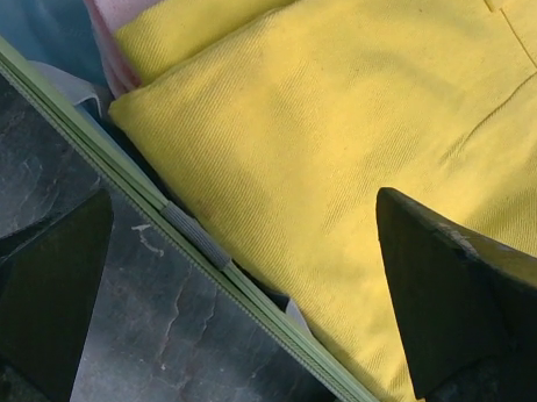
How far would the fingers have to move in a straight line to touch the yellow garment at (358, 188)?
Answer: 0.095m
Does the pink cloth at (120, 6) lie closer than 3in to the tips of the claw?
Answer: No
